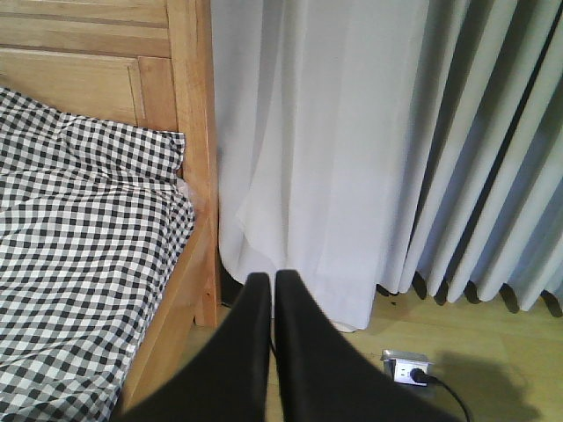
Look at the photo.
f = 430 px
**Question:** How far into the scene is the surface at column 505, row 227, counting from the camera?
**Answer:** 46.5 inches.

**Question:** What is the depth value of the surface at column 490, row 171?
**Answer:** 42.7 inches.

**Question:** How far away does the surface at column 508, row 329 sit from the point where this was shot?
**Answer:** 50.2 inches.

**Question:** the surface at column 140, row 316 vs the surface at column 264, row 34, which is further away
**Answer:** The surface at column 264, row 34.

**Question:** What distance is the surface at column 270, row 216 from the camera at?
**Answer:** 40.8 inches.

**Question:** For this image, determine the depth of the surface at column 288, row 139.
**Answer:** 36.5 inches.

**Question:** In the actual world, the surface at column 264, row 34 is how far from the surface at column 505, row 227?
**Answer:** 32.2 inches.

